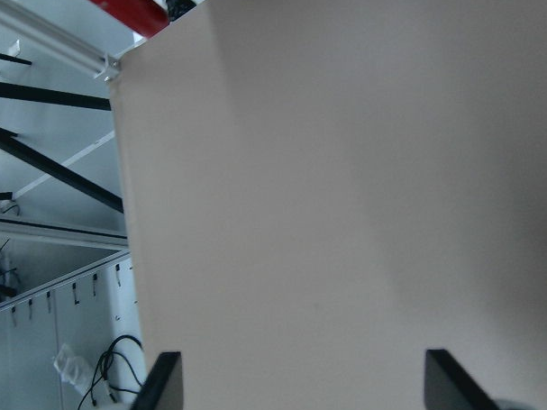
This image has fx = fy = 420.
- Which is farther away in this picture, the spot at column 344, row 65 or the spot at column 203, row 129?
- The spot at column 203, row 129.
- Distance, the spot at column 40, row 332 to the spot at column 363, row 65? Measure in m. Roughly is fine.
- 1.83 m.
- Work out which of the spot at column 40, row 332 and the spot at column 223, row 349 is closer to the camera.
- The spot at column 223, row 349.
